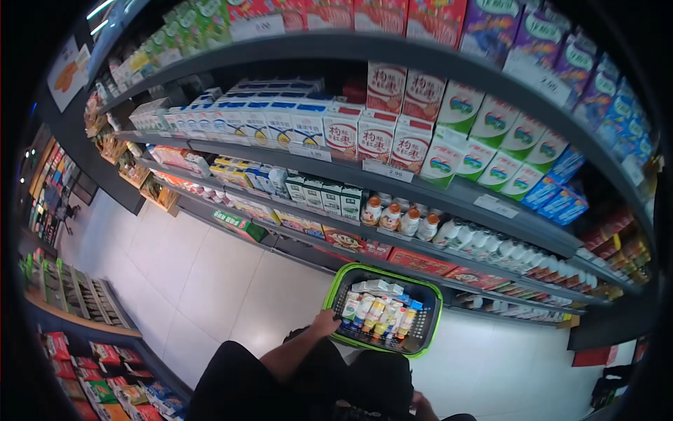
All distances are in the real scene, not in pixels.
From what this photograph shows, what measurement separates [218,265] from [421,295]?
4.463ft

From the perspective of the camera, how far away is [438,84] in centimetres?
27.6

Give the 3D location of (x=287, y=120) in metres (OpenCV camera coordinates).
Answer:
(-0.114, -0.197, 0.385)

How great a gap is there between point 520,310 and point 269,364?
141.1 cm

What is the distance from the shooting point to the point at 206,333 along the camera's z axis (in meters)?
1.285

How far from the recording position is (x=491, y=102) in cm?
25.2

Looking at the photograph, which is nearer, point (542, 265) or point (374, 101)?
point (374, 101)

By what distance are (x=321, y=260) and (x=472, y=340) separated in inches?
48.91

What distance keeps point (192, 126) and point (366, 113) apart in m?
0.507

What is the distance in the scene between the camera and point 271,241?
1390 millimetres

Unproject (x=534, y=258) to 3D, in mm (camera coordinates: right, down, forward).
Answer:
(614, 125, 481)

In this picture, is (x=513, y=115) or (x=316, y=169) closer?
(x=513, y=115)

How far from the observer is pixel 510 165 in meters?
0.326

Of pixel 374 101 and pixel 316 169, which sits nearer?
pixel 374 101

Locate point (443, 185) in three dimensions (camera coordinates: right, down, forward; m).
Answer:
(0.201, -0.070, 0.398)

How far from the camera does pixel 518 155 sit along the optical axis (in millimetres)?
300

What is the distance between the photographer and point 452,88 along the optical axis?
0.887ft

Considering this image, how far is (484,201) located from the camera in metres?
0.363

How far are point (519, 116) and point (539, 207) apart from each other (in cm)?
25.9

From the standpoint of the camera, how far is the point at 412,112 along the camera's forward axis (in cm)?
34.3

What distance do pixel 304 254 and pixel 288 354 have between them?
925mm
